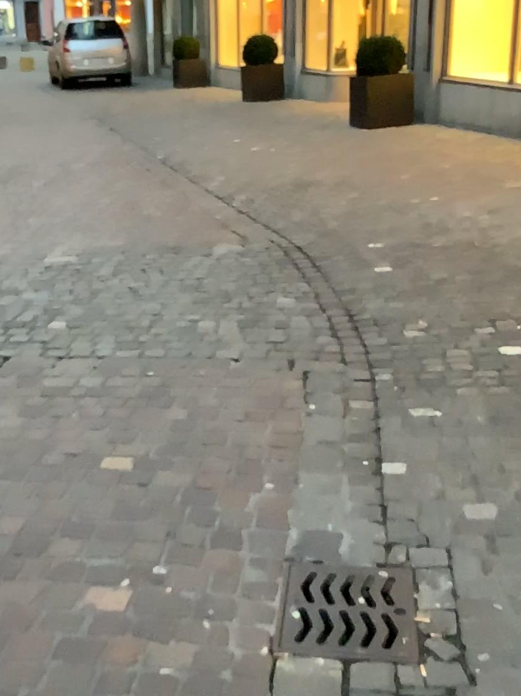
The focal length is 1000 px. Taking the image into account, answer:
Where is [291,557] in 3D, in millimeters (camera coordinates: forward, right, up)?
(2599, 80, -550)

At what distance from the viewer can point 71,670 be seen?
6.83 ft

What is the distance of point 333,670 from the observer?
7.00 feet

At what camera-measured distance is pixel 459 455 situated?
3199mm

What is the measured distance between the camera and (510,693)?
2.04 meters

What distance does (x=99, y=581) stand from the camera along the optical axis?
2.44 metres

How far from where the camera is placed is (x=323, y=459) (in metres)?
3.20

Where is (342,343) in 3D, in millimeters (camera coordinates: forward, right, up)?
(4327, 351, 20)

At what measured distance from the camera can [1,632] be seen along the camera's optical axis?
221 cm

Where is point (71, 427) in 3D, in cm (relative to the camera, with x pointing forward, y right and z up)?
(338, -65, -27)

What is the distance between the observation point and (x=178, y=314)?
4732 millimetres

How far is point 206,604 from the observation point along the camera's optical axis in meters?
2.36
